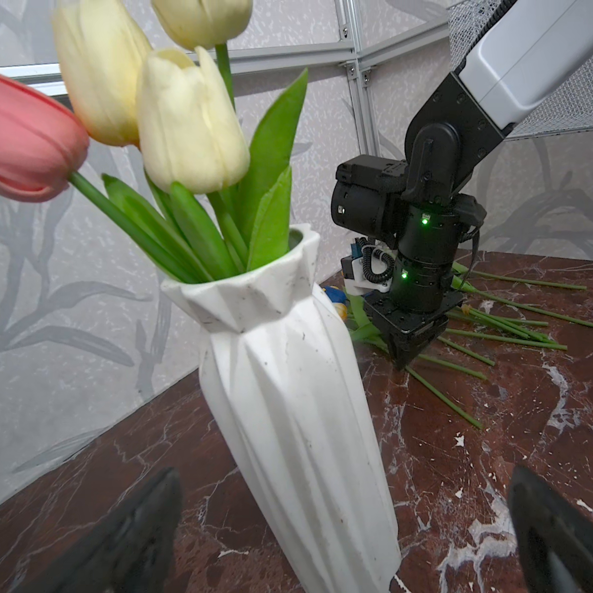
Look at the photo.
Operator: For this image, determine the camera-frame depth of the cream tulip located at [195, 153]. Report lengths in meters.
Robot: That's 0.110 meters.
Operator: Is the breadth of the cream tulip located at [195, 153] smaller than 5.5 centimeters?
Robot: yep
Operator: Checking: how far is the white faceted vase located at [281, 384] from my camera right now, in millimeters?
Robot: 144 millimeters from the camera.
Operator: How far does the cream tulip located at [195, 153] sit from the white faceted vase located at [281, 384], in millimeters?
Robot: About 89 millimeters.
